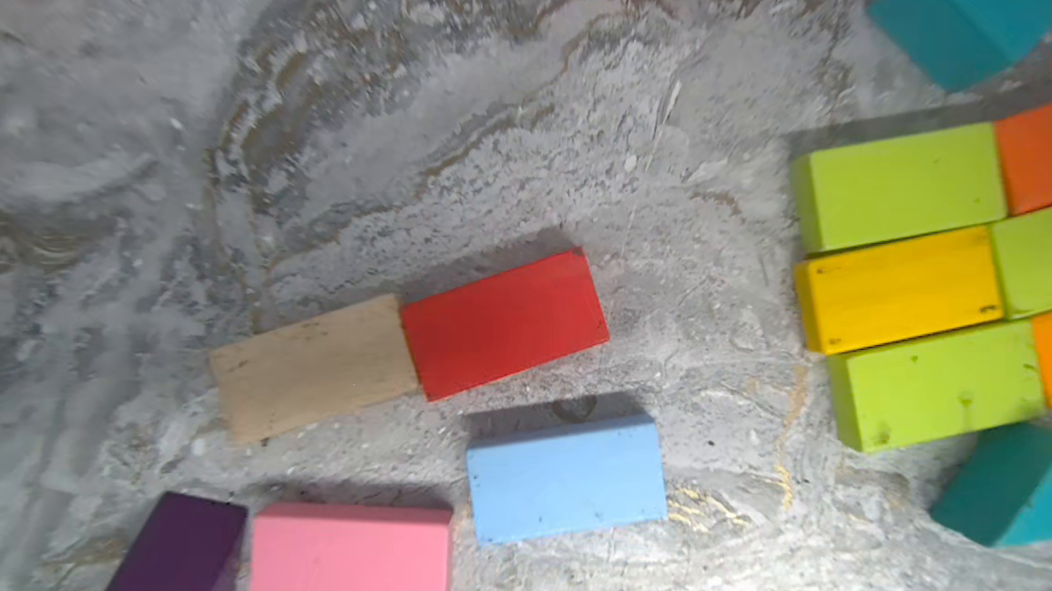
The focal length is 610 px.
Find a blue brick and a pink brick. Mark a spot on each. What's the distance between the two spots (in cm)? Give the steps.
Blue brick: at (583, 475), depth ≈ 19.1 cm
Pink brick: at (341, 559), depth ≈ 19.0 cm
Gap across the image ≈ 7.9 cm
Depth gap = 19.1 - 19.0 = 0.1 cm
Total distance = √(gap across the image² + depth gap²) = √(7.9² + 0.1²) = 7.9 cm
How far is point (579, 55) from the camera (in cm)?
20.5
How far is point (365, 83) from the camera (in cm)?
20.4
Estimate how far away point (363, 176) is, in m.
0.204
